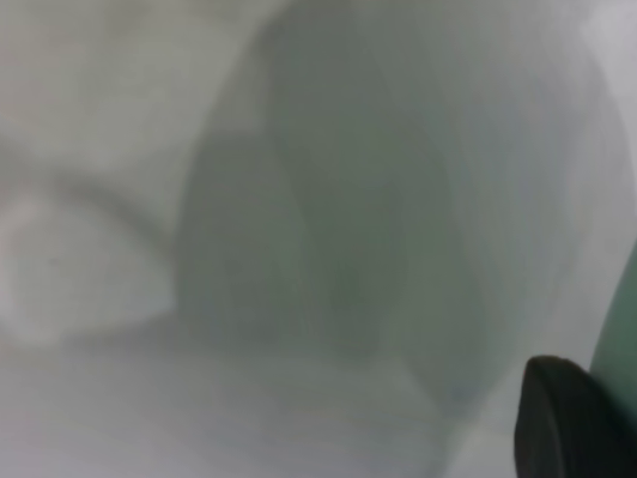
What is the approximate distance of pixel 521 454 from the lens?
0.127 m

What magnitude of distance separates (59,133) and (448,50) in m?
0.123

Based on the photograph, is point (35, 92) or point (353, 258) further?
point (353, 258)

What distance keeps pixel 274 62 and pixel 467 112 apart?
7.4 centimetres

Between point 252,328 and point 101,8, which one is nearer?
point 101,8

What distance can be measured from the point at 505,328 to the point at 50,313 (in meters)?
0.153

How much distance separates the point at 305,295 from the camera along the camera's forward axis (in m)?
0.196

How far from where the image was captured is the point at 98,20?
15.8 cm

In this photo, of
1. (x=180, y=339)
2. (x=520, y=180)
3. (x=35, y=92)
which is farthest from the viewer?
(x=520, y=180)

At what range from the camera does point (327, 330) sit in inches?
7.93

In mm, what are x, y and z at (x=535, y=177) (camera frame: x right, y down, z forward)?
(75, -21, 255)

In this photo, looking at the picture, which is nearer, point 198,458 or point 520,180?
point 198,458

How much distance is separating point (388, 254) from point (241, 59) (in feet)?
0.234

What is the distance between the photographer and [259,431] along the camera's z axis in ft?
0.620

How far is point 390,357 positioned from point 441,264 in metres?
0.034

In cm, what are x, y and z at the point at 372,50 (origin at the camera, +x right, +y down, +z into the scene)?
(1.5, -5.3, 20.7)

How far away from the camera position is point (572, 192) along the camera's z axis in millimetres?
269

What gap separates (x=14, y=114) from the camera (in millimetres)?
149

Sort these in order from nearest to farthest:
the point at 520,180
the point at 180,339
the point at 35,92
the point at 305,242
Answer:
the point at 35,92 < the point at 180,339 < the point at 305,242 < the point at 520,180

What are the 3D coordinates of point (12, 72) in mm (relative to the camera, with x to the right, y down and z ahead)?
(-62, -34, 148)

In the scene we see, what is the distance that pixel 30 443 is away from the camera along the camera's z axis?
153 millimetres

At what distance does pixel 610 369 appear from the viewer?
11.4cm

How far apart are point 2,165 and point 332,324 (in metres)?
0.095
